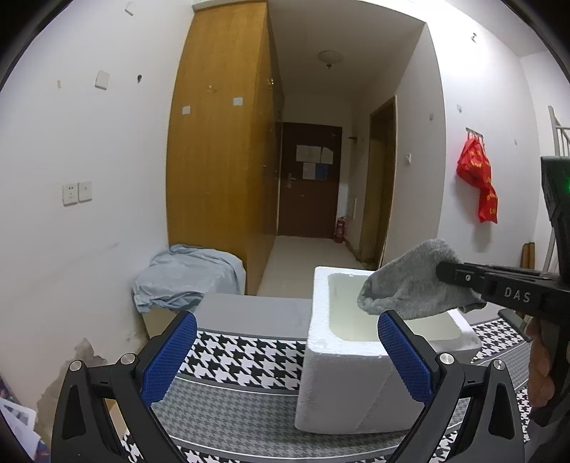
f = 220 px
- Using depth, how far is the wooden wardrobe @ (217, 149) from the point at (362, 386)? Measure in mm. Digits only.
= 1385
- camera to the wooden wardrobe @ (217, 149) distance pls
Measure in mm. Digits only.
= 1221
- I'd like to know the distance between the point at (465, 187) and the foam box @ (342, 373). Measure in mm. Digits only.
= 1609
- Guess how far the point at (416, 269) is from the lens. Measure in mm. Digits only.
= 184
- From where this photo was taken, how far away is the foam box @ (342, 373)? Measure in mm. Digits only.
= 154
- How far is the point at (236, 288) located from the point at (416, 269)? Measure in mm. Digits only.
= 1236
